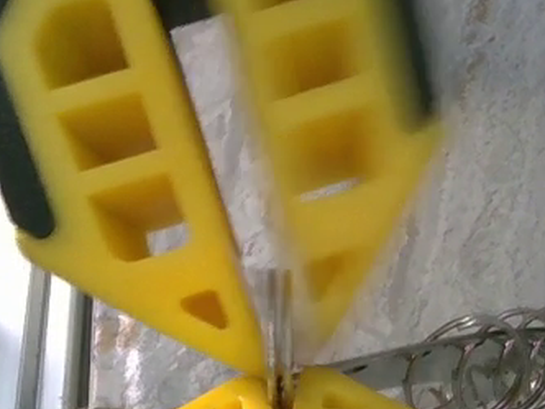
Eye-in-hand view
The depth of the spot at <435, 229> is 25.8 cm.
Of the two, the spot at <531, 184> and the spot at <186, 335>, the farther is the spot at <531, 184>.
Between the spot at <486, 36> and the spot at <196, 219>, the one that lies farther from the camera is the spot at <486, 36>.
